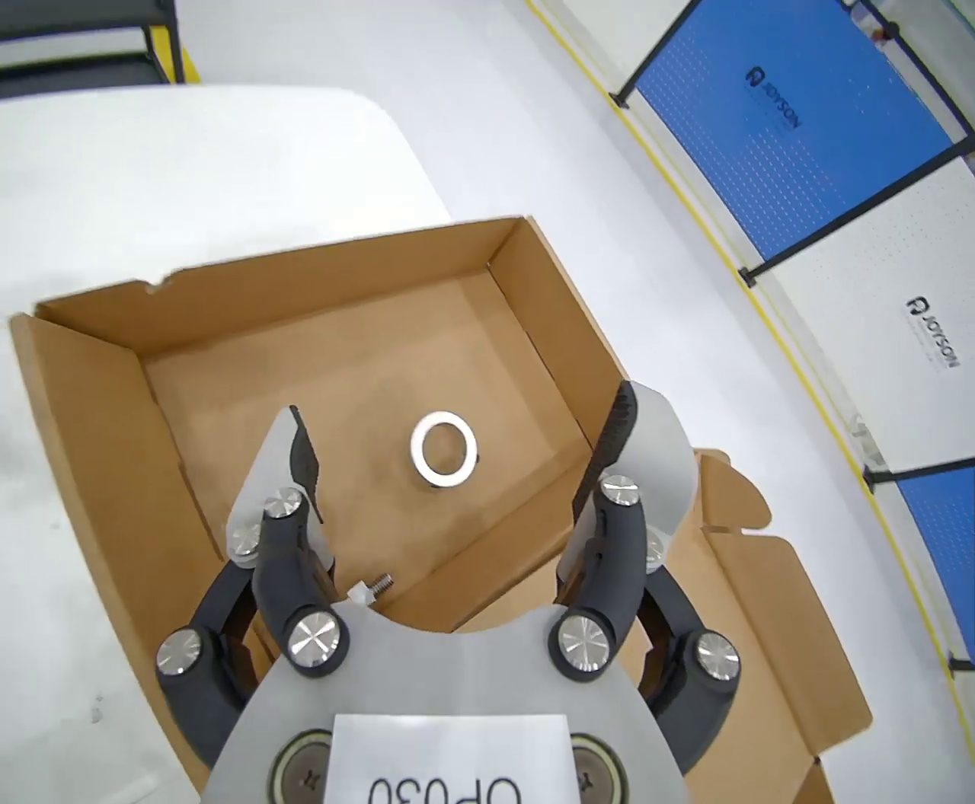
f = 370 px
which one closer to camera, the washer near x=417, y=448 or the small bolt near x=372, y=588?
the small bolt
